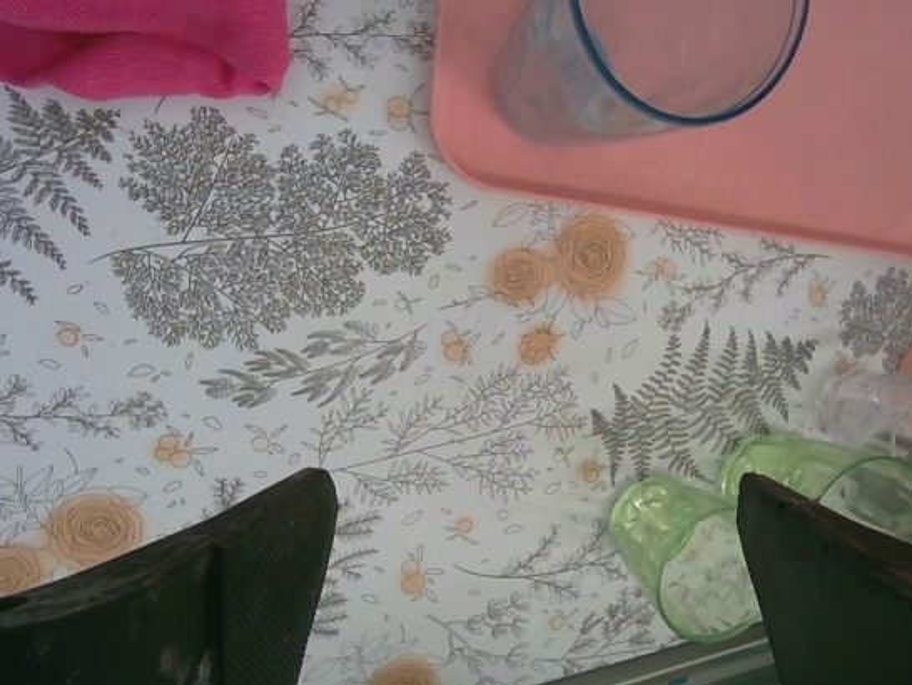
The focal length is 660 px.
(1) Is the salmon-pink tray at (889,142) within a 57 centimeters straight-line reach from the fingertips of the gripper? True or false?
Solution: True
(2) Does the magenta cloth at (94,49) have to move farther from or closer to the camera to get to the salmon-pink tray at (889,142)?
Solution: Farther
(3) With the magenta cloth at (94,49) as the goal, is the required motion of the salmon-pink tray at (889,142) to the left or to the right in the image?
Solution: Left
